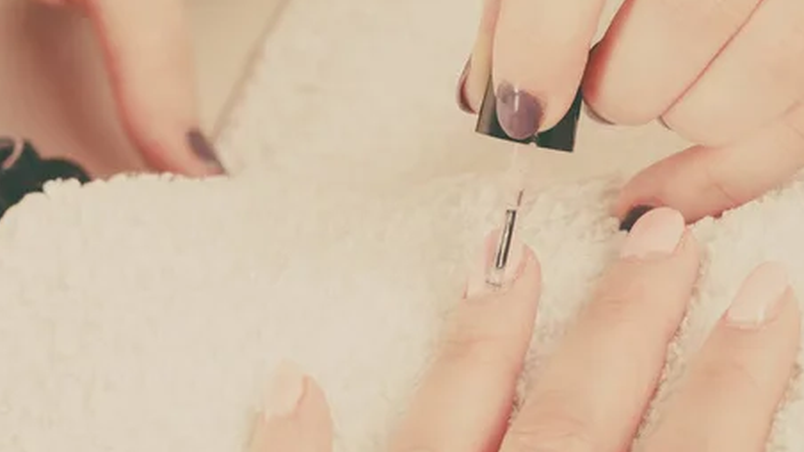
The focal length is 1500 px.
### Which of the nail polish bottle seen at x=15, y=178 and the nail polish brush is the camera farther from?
The nail polish bottle

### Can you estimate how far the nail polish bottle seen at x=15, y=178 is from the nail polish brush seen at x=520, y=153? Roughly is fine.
0.11 meters

